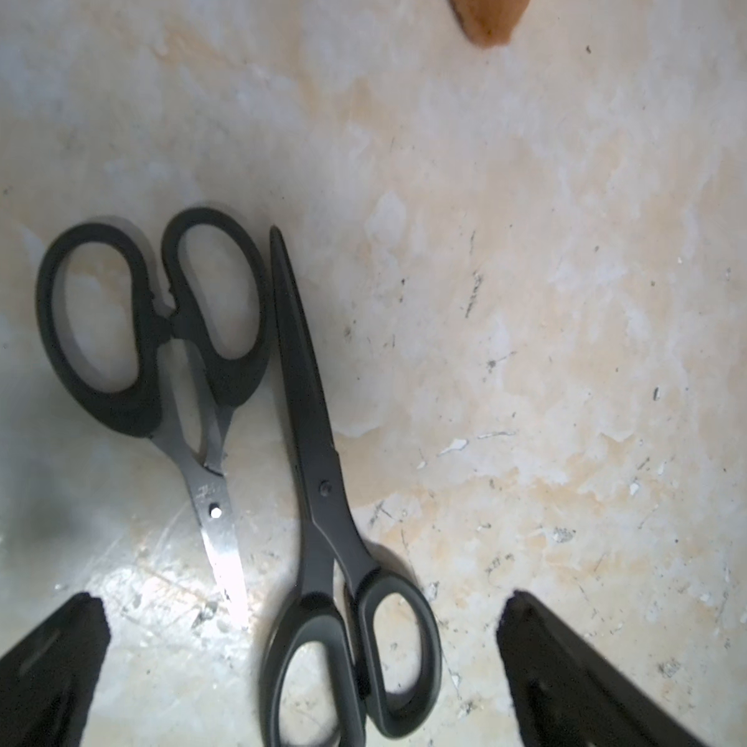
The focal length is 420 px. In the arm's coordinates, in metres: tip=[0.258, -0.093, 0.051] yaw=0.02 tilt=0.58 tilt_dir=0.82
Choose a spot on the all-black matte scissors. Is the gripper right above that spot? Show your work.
All-black matte scissors: at (310, 620)
Spot straight below the gripper: (260, 537)
Offset right in the picture ≈ 0.014 m
Offset up in the picture ≈ -0.024 m
Picture right, in the arm's axes = (cos(yaw), sin(yaw)) = (cos(0.02), sin(0.02)) = (1.000, 0.020)
Picture up, in the arm's axes = (-sin(yaw), cos(yaw)) = (-0.020, 1.000)
Move = offset right × picture right + offset up × picture up = 0.014 × (1.000, 0.020) + (-0.024) × (-0.020, 1.000) = (0.014, -0.024) m
New position = tip + move = (0.258, -0.093) + (0.014, -0.024) = (0.272, -0.117) m
Distance to move = √(0.014² + (-0.024)²) = 0.028 m
Lined up (within 0.02 m)? 0.028 ≥ 0.02, so no
